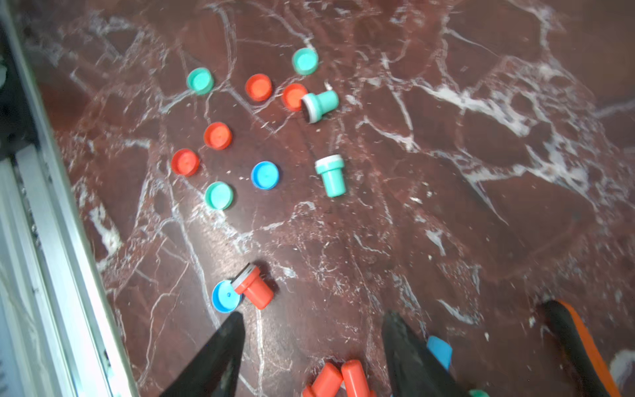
How do I reposition the tool tip sideways and up or down so it's aimed at the blue cap at column 265, row 174 (mm)?

left: 50 millimeters, up: 3 millimeters

Where does the teal cap at column 219, row 193 sit, left or right, with respect to the gripper?

left

Along the gripper's pointing direction, would the blue cap at column 265, row 174 lie beyond a 60 millimeters advance? Write 1 for yes and 0 for no.

1

